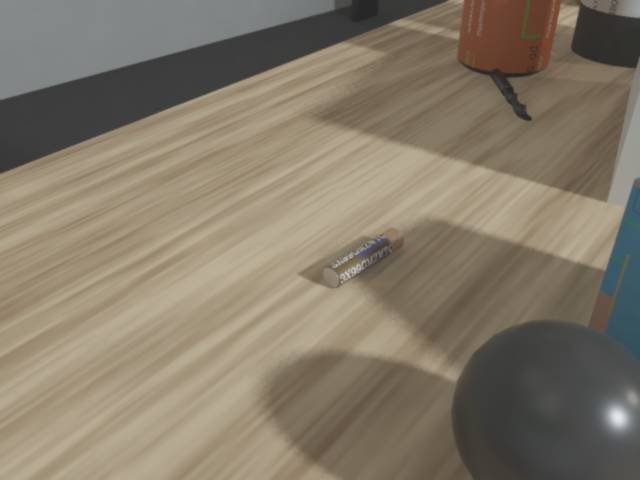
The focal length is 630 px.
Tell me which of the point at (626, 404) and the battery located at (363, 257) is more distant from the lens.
The battery located at (363, 257)
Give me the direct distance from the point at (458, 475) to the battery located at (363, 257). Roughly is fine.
11 cm
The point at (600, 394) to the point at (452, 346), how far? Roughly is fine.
9 cm
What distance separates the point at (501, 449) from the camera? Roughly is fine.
16 cm
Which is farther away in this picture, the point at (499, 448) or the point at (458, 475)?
The point at (458, 475)
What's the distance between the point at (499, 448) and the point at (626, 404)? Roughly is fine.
3 cm
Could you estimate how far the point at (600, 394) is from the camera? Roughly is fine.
15 cm
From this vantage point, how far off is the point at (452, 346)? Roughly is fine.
24 cm
